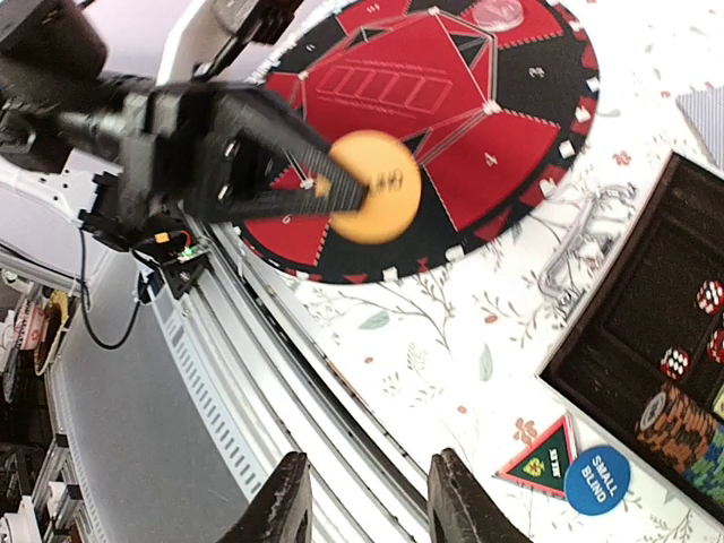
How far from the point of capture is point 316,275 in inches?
14.29

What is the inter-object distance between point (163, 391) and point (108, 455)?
0.623 feet

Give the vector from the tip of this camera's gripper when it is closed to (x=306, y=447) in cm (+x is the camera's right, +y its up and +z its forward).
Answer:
(-5.2, -10.3, 21.6)

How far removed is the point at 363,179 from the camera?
0.172m

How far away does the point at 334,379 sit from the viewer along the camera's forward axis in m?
0.321

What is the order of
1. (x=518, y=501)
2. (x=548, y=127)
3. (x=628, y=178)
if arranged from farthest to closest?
(x=548, y=127)
(x=628, y=178)
(x=518, y=501)

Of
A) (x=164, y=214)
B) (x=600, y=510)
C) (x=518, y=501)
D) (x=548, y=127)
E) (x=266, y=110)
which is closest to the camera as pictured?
(x=266, y=110)

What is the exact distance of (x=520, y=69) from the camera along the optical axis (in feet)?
1.079

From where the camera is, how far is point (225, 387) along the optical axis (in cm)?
37.2

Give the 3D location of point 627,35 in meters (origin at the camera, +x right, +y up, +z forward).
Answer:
(0.273, 0.242, 0.284)

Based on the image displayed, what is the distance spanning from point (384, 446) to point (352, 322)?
4.25 inches

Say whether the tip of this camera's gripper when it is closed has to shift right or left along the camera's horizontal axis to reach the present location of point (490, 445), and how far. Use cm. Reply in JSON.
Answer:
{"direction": "right", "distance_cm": 8.8}

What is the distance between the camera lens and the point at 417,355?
293mm

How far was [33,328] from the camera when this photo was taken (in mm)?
607

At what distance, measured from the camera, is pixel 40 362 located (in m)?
0.627

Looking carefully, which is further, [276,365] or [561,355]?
[276,365]

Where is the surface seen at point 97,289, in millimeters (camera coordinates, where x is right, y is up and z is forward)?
(-500, -37, 606)

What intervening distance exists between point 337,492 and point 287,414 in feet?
0.281

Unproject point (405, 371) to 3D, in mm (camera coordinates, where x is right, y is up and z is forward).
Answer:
(32, -80, 293)

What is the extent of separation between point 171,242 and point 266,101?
0.376m

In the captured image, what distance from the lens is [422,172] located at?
34.4cm

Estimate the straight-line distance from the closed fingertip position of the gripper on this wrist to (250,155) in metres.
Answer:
0.145

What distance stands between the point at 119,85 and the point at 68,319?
0.700 m

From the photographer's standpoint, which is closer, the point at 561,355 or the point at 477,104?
the point at 561,355

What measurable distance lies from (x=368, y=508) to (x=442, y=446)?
0.081 metres

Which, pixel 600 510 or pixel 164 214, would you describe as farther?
pixel 164 214

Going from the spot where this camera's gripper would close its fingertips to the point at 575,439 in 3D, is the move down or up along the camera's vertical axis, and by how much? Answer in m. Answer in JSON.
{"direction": "down", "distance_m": 0.062}
